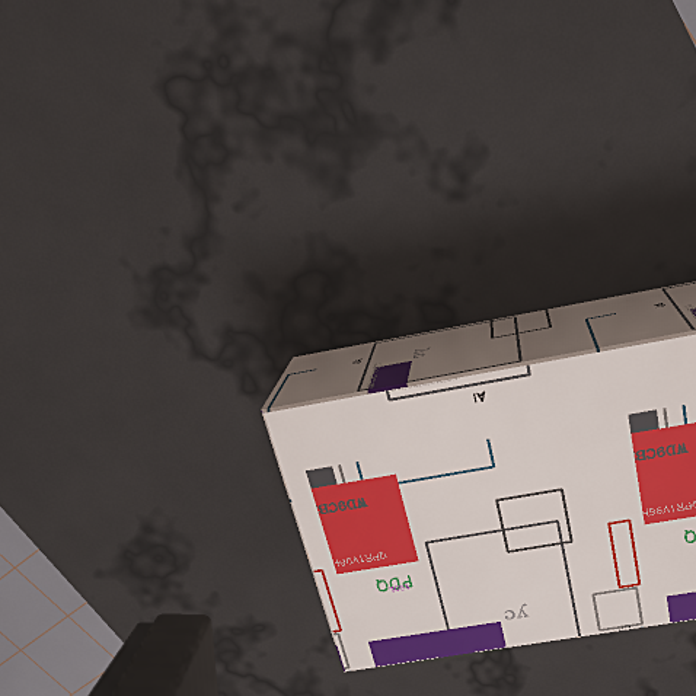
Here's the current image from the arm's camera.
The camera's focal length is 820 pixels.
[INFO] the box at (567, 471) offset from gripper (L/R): Right: 1.9 centimetres
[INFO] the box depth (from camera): 21.5 centimetres
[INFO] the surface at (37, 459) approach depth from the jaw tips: 16.1 centimetres
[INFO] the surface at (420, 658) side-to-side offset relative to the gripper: Left: 2.1 centimetres
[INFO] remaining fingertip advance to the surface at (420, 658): 12.0 centimetres
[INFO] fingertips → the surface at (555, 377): 11.6 centimetres
